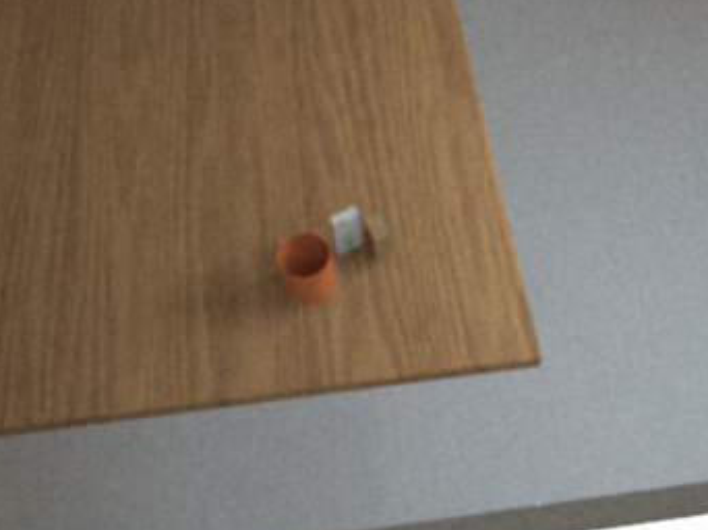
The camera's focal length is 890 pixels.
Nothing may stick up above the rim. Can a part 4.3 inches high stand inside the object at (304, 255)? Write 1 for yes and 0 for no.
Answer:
0
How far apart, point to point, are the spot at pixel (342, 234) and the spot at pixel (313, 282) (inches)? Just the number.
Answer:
3.5
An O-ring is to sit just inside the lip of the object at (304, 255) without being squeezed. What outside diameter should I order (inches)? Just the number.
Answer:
2.7
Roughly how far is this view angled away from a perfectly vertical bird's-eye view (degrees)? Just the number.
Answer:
30
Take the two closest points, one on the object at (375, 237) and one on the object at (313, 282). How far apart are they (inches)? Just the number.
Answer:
2.3
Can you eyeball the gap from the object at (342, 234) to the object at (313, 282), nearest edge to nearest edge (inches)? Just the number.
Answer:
0.8
